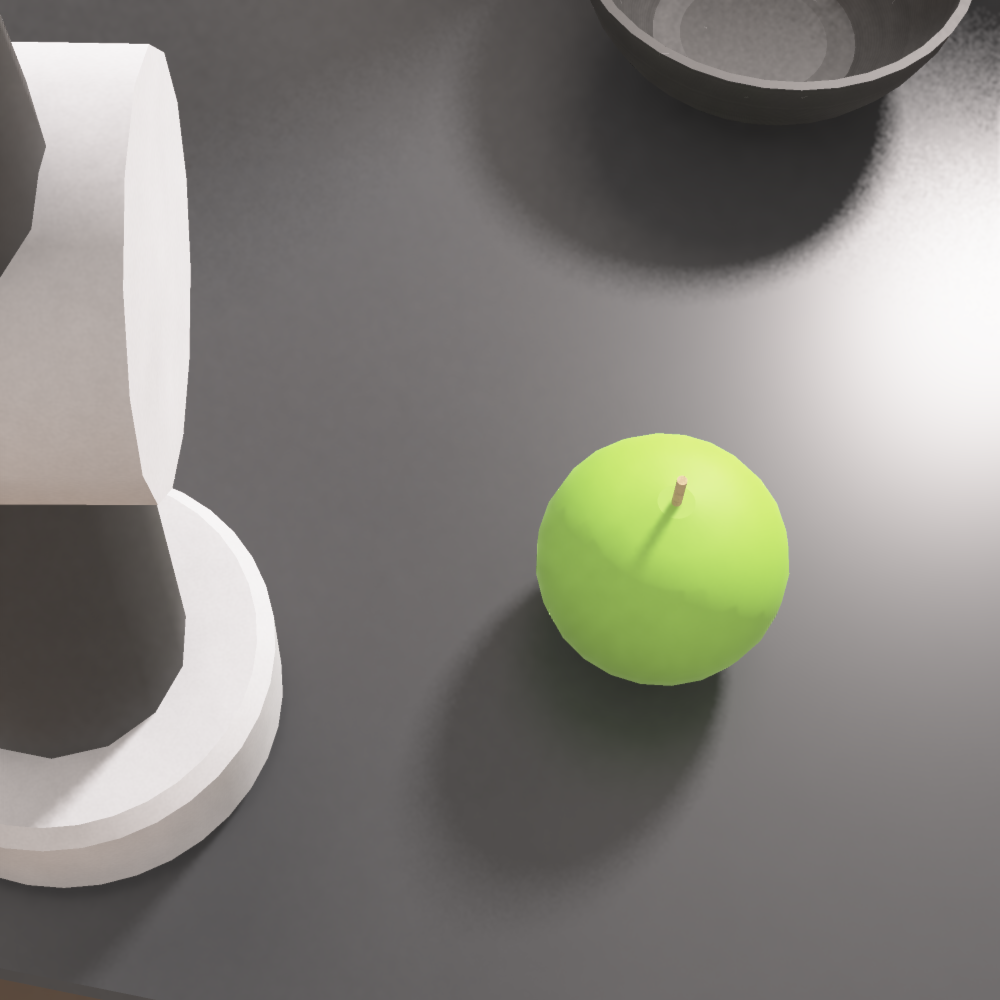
1. the depth at the spot at (132, 434)? Report lengths in inches.
10.6
2. What's the camera depth reading for the spot at (141, 807)? Report lengths in inches.
15.6
3. The spot at (100, 153) — depth? Report lengths in inches.
10.2
4. How far does the camera sit from the spot at (747, 552)? Report lengths in inches.
16.4
5. Check which of the spot at (377, 5) and the spot at (8, 518) is farther from the camera.
spot at (377, 5)
6. Give me the depth of the spot at (586, 524). Report lengths in inches.
16.5
